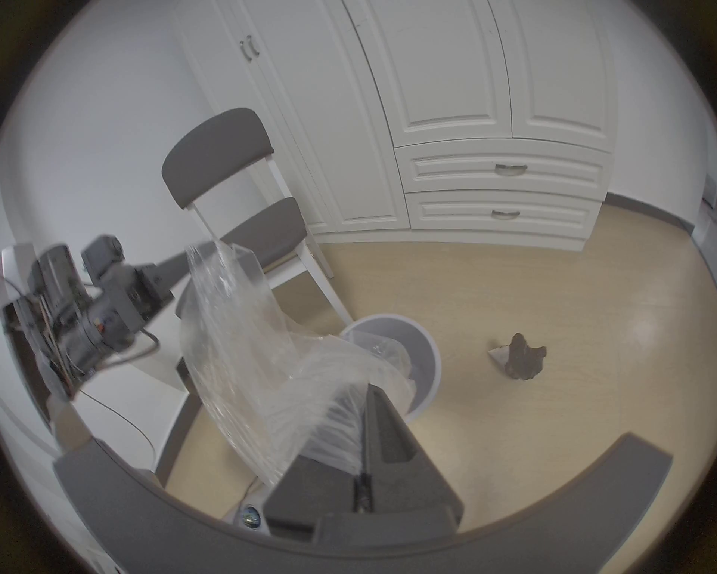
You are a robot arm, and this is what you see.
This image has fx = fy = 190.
Of the surface at <509, 409> and the surface at <387, 139>, the one with the larger depth is the surface at <387, 139>.
Measured from the camera, the farther of the surface at <299, 218> and the surface at <482, 247> is the surface at <482, 247>.
From where the picture was taken, the surface at <340, 275> is about 36.5 inches away.
The surface at <366, 310> and the surface at <340, 275> are 10.3 inches apart.
